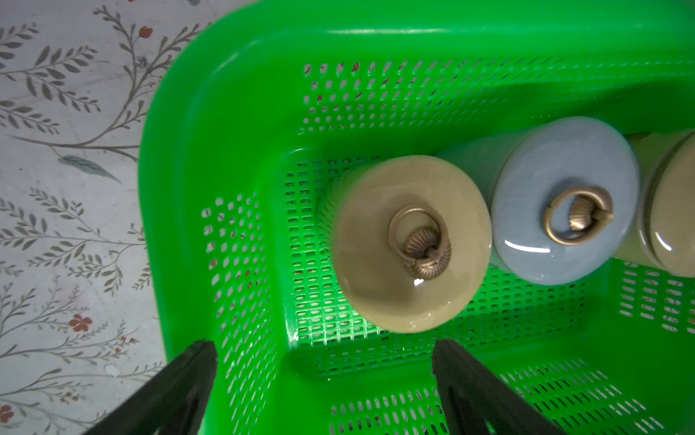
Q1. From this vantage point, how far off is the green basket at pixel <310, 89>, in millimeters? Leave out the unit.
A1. 121

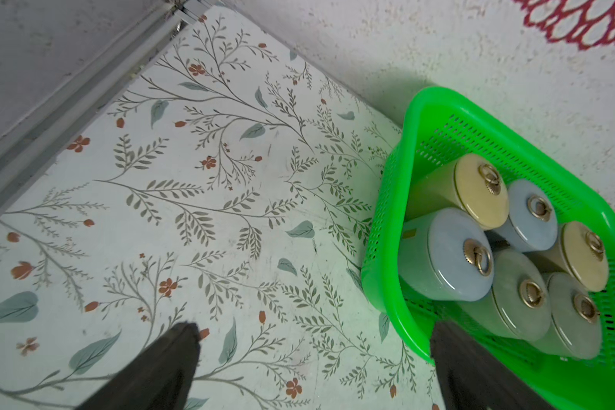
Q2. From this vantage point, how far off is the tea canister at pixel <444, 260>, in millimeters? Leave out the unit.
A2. 220

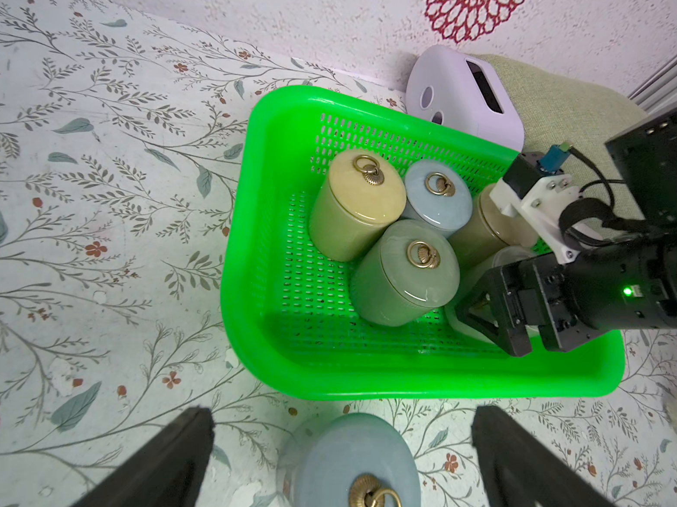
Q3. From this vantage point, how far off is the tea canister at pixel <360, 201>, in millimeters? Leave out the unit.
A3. 253

